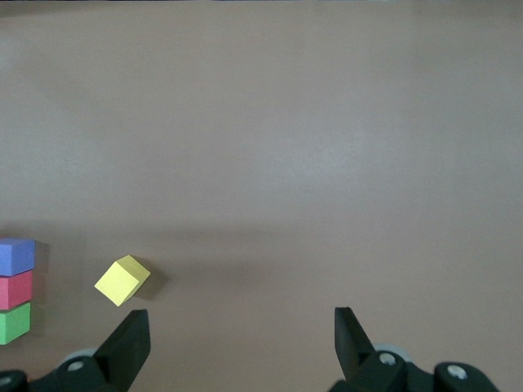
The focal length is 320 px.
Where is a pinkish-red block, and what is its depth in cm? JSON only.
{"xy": [17, 286], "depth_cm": 61.0}
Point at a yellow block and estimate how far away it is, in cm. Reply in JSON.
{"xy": [126, 275], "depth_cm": 58.0}
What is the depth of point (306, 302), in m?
0.630
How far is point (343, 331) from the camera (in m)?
0.133
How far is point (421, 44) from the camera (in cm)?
60.4
